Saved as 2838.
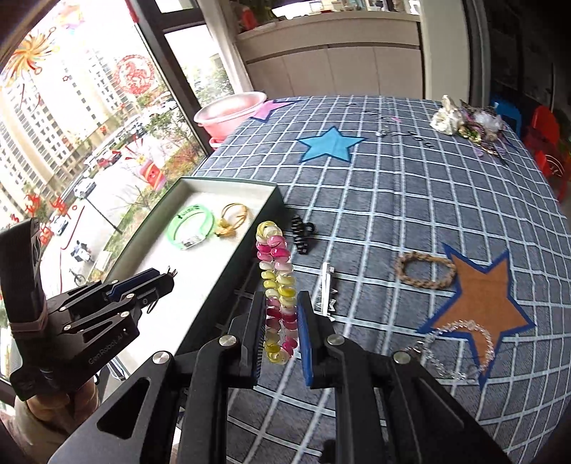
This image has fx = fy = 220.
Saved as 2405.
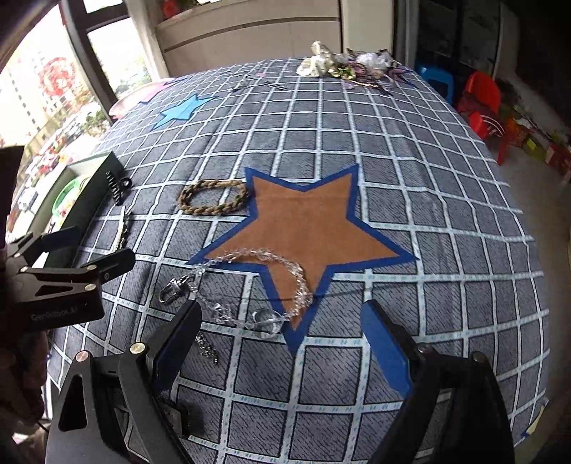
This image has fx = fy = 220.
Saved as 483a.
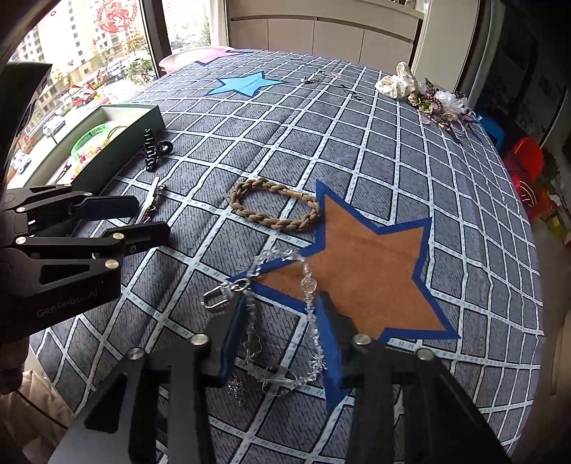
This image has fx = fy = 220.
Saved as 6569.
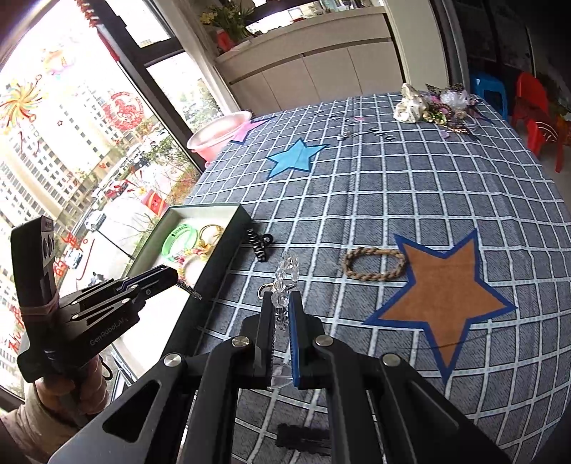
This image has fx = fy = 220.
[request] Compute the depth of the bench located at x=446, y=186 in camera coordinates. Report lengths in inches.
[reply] 8.7 inches
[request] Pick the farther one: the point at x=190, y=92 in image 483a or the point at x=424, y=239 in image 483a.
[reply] the point at x=190, y=92 in image 483a
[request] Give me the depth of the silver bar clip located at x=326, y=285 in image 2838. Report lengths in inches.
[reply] 8.0 inches
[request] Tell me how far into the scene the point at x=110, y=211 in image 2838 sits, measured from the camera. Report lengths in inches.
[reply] 29.8 inches
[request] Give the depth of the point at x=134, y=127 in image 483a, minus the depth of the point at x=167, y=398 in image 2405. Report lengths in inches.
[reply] 2.9 inches
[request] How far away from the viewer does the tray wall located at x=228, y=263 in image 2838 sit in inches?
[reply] 8.5 inches
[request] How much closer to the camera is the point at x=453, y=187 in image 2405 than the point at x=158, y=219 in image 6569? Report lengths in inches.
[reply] 35.5 inches
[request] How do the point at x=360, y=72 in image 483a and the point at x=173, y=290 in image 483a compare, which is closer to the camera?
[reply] the point at x=173, y=290 in image 483a
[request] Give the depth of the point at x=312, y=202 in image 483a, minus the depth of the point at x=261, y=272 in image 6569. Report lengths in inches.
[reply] -4.6 inches
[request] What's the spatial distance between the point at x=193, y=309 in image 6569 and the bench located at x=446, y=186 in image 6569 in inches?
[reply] 14.4 inches
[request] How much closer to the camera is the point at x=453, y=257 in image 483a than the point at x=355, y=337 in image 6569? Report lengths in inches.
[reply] 1.5 inches
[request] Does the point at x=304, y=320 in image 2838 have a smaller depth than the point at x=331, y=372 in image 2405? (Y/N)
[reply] Y
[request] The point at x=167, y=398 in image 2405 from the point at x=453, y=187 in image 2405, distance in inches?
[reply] 12.1 inches
